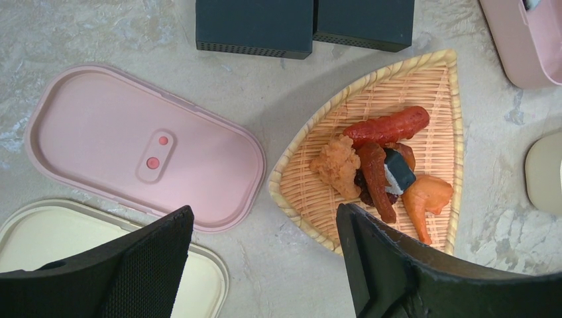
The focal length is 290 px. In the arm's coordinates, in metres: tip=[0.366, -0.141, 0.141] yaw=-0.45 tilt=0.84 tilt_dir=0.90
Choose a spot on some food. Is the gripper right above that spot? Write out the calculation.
Food: at (385, 129)
Going straight down, the gripper lands at: (245, 183)
Gap right in the image ≈ 0.126 m
Gap up in the image ≈ 0.051 m
Image right, in the arm's axes = (cos(yaw), sin(yaw)) = (cos(-0.45), sin(-0.45)) = (0.900, -0.435)
Image up, in the arm's axes = (-sin(yaw), cos(yaw)) = (0.435, 0.900)
Move = gap right * image right + gap up * image up = 0.126 * (0.900, -0.435) + 0.051 * (0.435, 0.900) = (0.136, -0.009) m
Goal = tip + move = (0.366, -0.141) + (0.136, -0.009) = (0.502, -0.150) m
Length of the move = sqrt(0.136^2 + (-0.009)^2) = 0.136 m
Lined up (within 0.02 m)? 0.136 >= 0.02, so no
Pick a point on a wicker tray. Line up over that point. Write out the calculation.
Wicker tray: at (416, 82)
Going straight down, the gripper lands at: (245, 183)
Gap right in the image ≈ 0.166 m
Gap up in the image ≈ 0.099 m
Image right, in the arm's axes = (cos(yaw), sin(yaw)) = (cos(-0.45), sin(-0.45)) = (0.900, -0.435)
Image up, in the arm's axes = (-sin(yaw), cos(yaw)) = (0.435, 0.900)
Move = gap right * image right + gap up * image up = 0.166 * (0.900, -0.435) + 0.099 * (0.435, 0.900) = (0.192, 0.017) m
Goal = tip + move = (0.366, -0.141) + (0.192, 0.017) = (0.558, -0.124) m
Length of the move = sqrt(0.192^2 + 0.017^2) = 0.193 m
Lined up before the move (within 0.02 m)? 0.193 >= 0.02, so no
